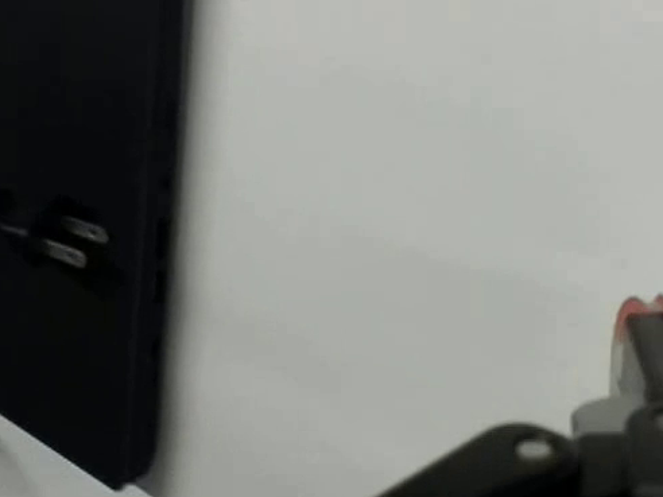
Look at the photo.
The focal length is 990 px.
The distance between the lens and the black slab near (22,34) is 38 centimeters.
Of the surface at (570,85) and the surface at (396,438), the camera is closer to the surface at (570,85).
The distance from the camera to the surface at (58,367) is 41 centimeters.
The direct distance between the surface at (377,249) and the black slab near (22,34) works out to 16 centimeters.
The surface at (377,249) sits 31 centimeters from the camera.
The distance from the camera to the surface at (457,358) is 30 centimeters.
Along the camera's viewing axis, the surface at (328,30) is 31 centimeters out.
